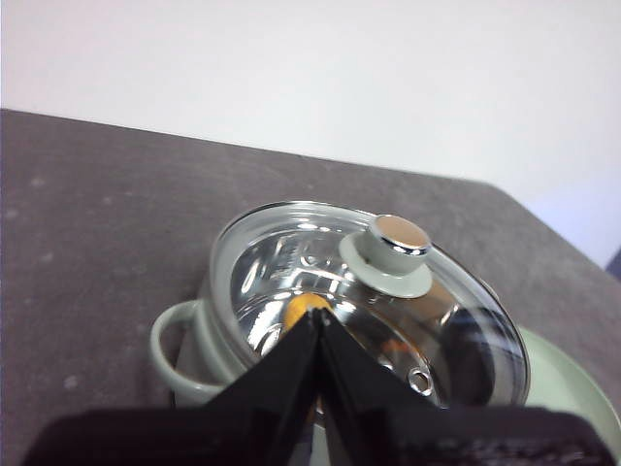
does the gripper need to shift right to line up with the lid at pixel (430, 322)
Yep
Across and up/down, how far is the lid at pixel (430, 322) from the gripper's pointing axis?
Right: 100 mm / down: 140 mm
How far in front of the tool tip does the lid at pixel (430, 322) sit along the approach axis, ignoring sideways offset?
Roughly 226 mm
